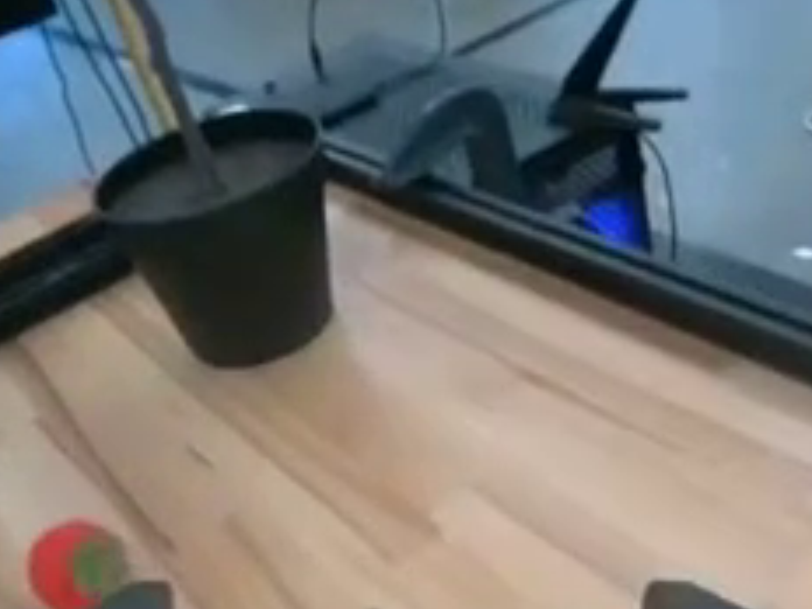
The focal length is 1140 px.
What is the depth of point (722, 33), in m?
2.912
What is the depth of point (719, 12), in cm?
302.4
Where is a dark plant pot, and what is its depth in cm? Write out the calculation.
Pixel: (229, 246)
Endpoints: (144, 277), (323, 206)
Apparent size = sqrt((323 - 144)**2 + (277 - 206)**2) = 193 px
Actual size ~ 9.4 cm
Depth = focal length * actual size / apparent size = 1140 * 9.4 / 193 = 55.5 cm
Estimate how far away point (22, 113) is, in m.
3.649
